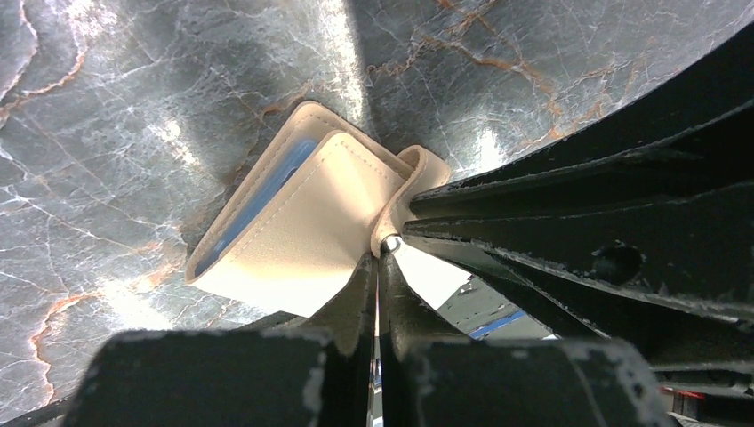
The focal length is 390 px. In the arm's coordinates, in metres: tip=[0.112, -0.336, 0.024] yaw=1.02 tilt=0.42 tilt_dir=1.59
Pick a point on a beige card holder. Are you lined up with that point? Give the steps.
Beige card holder: pixel (284, 266)
Where the gripper would land: (363, 234)
Offset right in the image ~ -0.035 m
Offset up in the image ~ 0.009 m (as if seen from straight overhead; perspective puts the point's pixel below the landing spot)
Image right, in the arm's axes = (cos(yaw), sin(yaw)) = (cos(1.02), sin(1.02)) = (0.523, 0.852)
Image up, in the arm's axes = (-sin(yaw), cos(yaw)) = (-0.852, 0.523)
Move = offset right * image right + offset up * image up = -0.035 * (0.523, 0.852) + 0.009 * (-0.852, 0.523) = (-0.026, -0.025) m
New position = tip + move = (0.112, -0.336) + (-0.026, -0.025) = (0.086, -0.361) m
Length of the move = sqrt((-0.026)**2 + (-0.025)**2) = 0.036 m
Lined up (within 0.02 m)? 0.036 >= 0.02, so no
